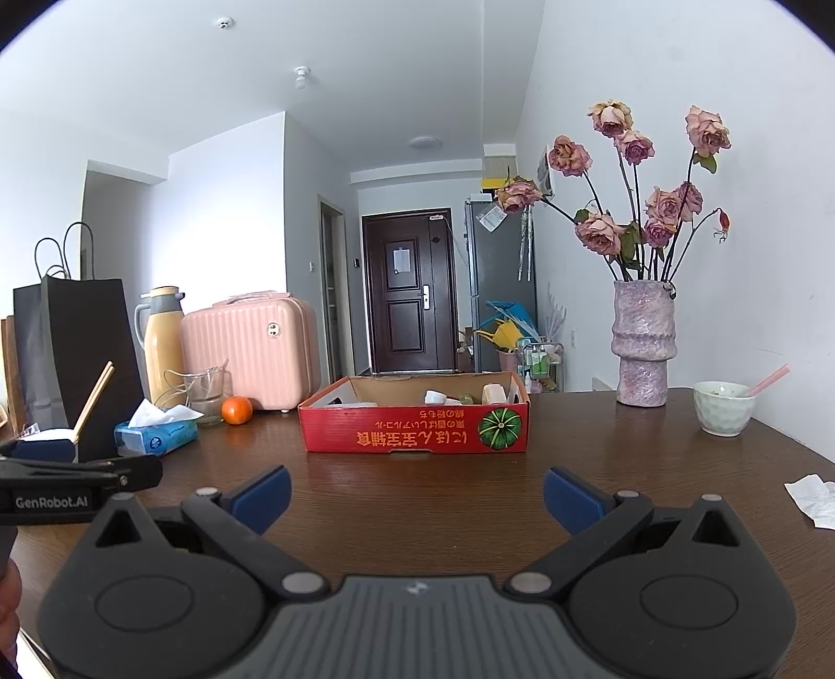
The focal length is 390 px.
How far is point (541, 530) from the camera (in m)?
0.329
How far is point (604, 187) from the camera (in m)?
1.258
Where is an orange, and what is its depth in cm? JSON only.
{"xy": [236, 411], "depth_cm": 70.1}
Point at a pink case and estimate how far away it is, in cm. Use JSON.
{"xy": [265, 333], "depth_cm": 74.1}
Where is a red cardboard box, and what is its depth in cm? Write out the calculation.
Location: (398, 423)
Endpoints: (299, 415), (528, 412)
Apparent size = sqrt((528 - 299)**2 + (415 - 412)**2) = 229 px
Physical size ~ 32.2 cm
Distance = focal length * physical size / apparent size = 390 * 32.2 / 229 = 54.8 cm
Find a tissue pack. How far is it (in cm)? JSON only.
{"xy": [157, 439], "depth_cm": 53.1}
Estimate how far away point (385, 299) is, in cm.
504.4
